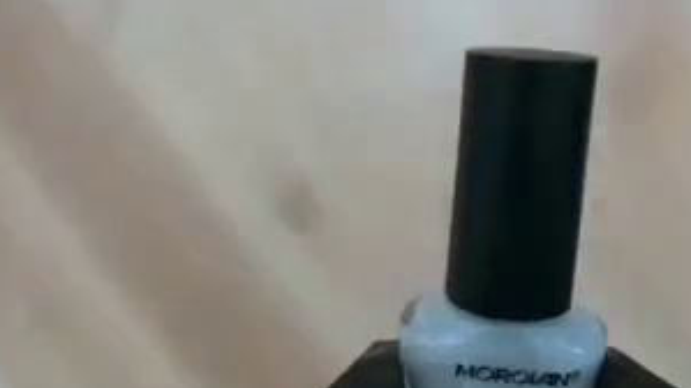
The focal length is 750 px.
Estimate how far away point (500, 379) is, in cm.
9.3
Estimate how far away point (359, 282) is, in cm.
21.0
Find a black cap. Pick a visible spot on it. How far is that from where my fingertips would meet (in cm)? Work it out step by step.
Where the fingertips would meet: pixel (494, 375), depth ~ 10.9 cm
Black cap: pixel (528, 84), depth ~ 8.5 cm
Ahead = object depth - fingertip depth = 8.5 - 10.9 = -2.4 cm
Right of the fingertips ~ 0.2 cm
Down from the fingertips ~ -3.7 cm
Straight-line distance = sqrt(ahead**2 + right**2 + down**2) = sqrt((-2.4)**2 + 0.2**2 + (-3.7)**2) = 4.4 cm
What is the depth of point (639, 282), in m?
0.204
